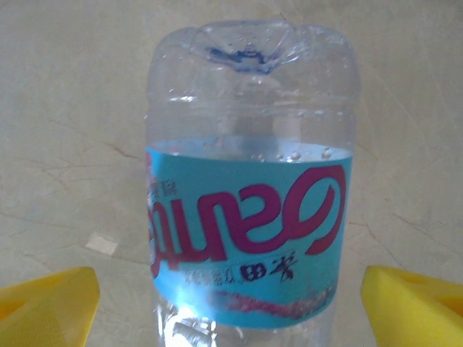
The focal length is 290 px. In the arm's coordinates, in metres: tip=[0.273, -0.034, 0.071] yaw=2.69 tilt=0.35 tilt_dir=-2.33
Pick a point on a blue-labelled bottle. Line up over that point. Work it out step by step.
Blue-labelled bottle: at (249, 217)
Where the gripper would land: (229, 281)
Offset right in the picture ≈ 0.003 m
Offset up in the picture ≈ 0.026 m
Picture right, in the arm's axes = (cos(yaw), sin(yaw)) = (cos(2.69), sin(2.69)) = (-0.900, 0.436)
Picture up, in the arm's axes = (-sin(yaw), cos(yaw)) = (-0.436, -0.900)
Move = offset right × picture right + offset up × picture up = 0.003 × (-0.900, 0.436) + 0.026 × (-0.436, -0.900) = (-0.014, -0.022) m
New position = tip + move = (0.273, -0.034) + (-0.014, -0.022) = (0.259, -0.056) m
Length of the move = √((-0.014)² + (-0.022)²) = 0.026 m
Lined up to begin with (within 0.02 m)? 0.026 ≥ 0.02, so no
